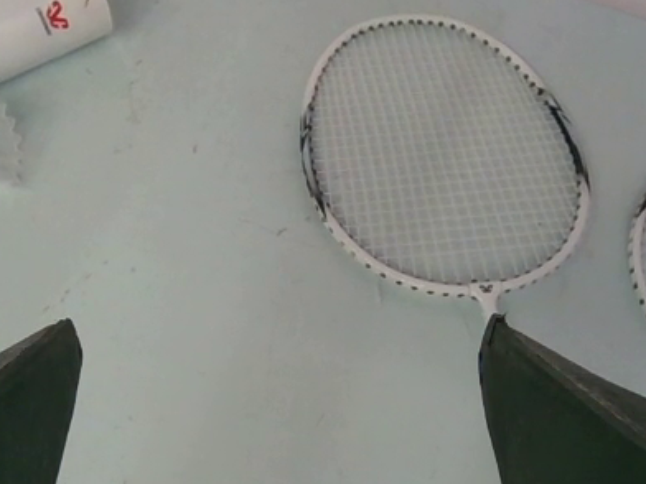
Using depth, how far is the racquets at (445, 153) from the spot at pixel (112, 460) (centimetres)? Format: JSON
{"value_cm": 30.0}
What's the depth to the racquets at (445, 153) (centimetres)? Format: JSON
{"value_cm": 51.0}
From where this photo was taken, how far away is the spot at pixel (294, 12) (centimetres)? Format: JSON
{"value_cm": 56.4}
Measure the spot at pixel (294, 12) to the spot at pixel (152, 201), straight line. Give it in centimetres. Format: JSON
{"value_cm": 20.2}
Distance of the spot at pixel (112, 460) from the lens (centimetres)? Format: JSON
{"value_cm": 38.9}
